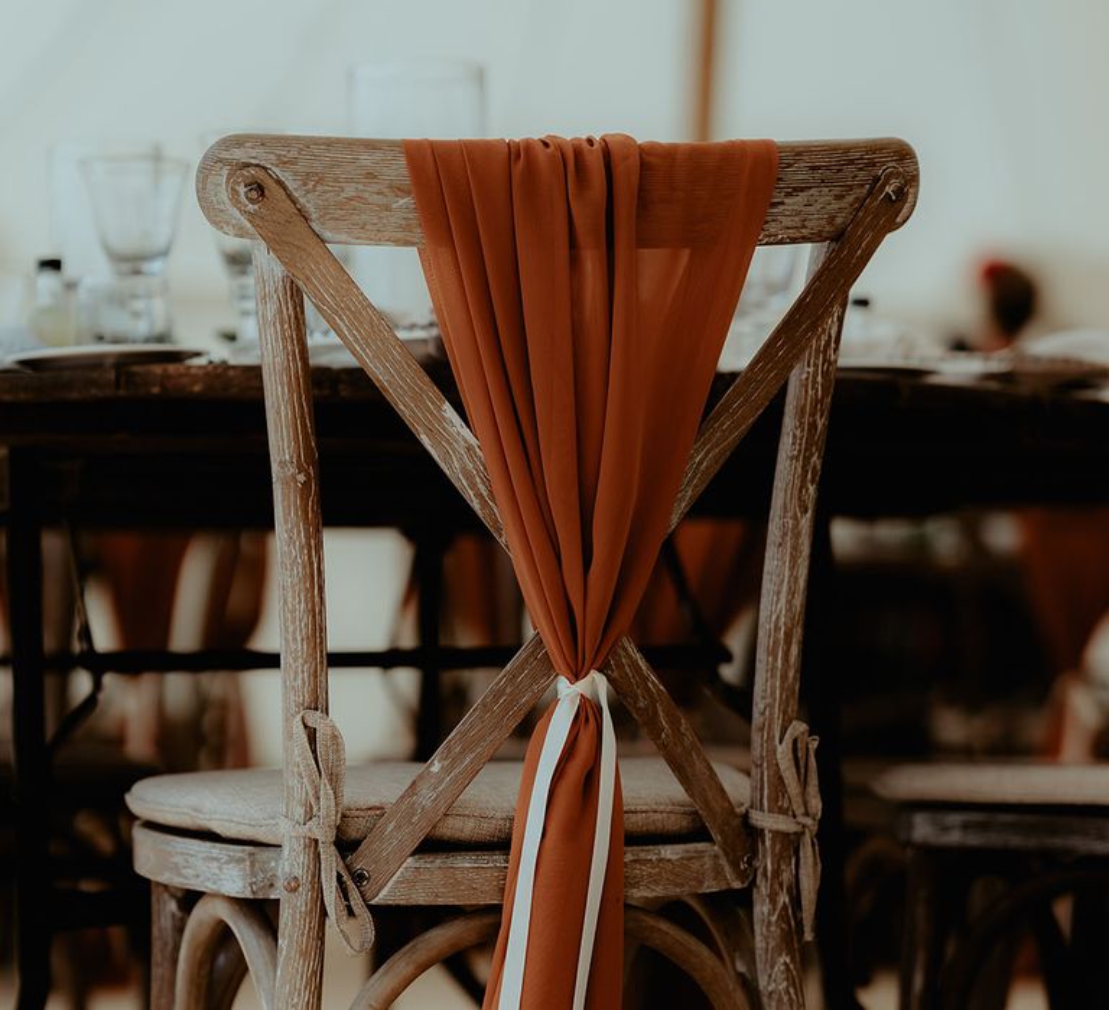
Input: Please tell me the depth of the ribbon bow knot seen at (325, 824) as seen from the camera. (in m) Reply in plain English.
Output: From the viewpoint of this photo, the ribbon bow knot seen at (325, 824) is 1.42 m away.
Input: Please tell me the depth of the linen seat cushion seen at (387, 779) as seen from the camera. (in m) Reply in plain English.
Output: From the viewpoint of this photo, the linen seat cushion seen at (387, 779) is 1.52 m away.
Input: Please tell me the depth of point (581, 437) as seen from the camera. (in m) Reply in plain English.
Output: From the viewpoint of this photo, point (581, 437) is 1.41 m away.
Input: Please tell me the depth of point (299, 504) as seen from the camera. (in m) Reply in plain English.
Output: From the viewpoint of this photo, point (299, 504) is 1.41 m away.
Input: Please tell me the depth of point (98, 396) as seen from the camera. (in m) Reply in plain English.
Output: From the viewpoint of this photo, point (98, 396) is 1.69 m away.
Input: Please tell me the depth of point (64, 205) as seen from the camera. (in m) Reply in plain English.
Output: From the viewpoint of this photo, point (64, 205) is 2.28 m away.
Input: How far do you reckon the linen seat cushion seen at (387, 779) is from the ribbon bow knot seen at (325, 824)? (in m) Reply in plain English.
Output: The segment joining the linen seat cushion seen at (387, 779) and the ribbon bow knot seen at (325, 824) has a length of 0.11 m.
